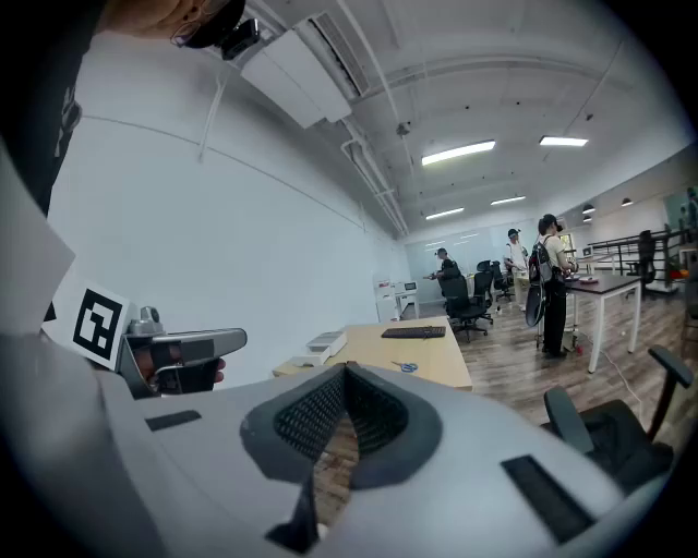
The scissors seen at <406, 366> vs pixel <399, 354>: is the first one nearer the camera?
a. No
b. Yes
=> b
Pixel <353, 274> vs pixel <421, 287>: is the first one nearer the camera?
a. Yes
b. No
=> a
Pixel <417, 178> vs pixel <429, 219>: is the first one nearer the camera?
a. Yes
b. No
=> a
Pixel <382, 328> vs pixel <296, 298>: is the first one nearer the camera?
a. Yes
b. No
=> b
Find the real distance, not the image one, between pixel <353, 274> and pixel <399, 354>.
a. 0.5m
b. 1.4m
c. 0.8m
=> b
